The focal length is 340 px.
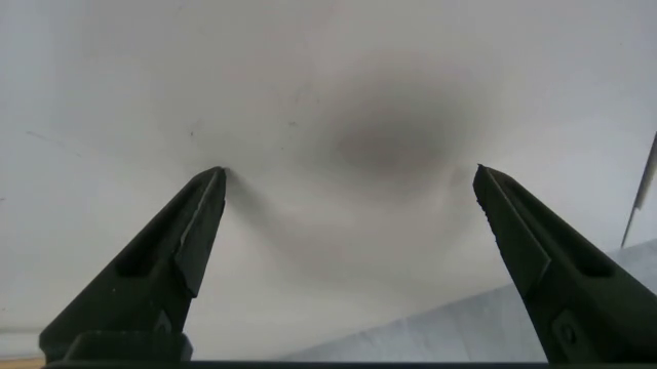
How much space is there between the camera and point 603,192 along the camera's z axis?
0.732ft

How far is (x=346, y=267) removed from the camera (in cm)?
23.1

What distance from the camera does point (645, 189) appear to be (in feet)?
0.76

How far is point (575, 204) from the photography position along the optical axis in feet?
0.75

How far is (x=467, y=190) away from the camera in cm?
18.1

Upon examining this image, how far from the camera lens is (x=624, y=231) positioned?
0.29 m

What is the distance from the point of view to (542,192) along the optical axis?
20.2 centimetres

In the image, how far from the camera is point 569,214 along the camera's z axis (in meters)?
0.24

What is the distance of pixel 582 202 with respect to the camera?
0.747 ft
